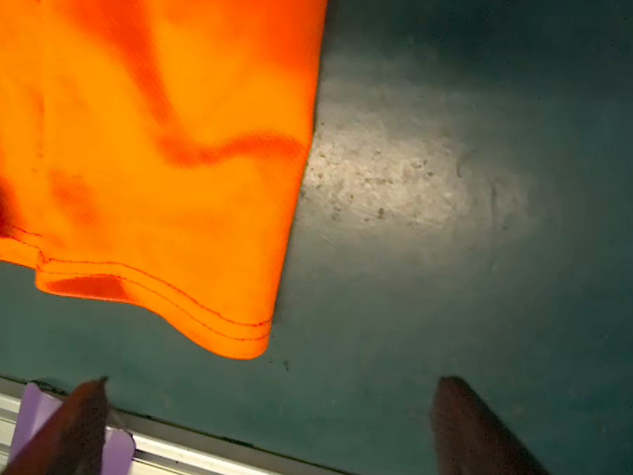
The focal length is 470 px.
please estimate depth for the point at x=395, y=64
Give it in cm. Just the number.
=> 15.3
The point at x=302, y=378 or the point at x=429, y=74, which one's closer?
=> point at x=429, y=74
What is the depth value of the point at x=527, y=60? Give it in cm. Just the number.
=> 14.7
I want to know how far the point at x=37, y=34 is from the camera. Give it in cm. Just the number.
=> 15.7
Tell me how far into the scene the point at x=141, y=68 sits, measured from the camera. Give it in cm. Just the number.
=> 15.2
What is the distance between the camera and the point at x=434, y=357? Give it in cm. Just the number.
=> 21.0
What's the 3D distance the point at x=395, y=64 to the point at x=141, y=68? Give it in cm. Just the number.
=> 8.7
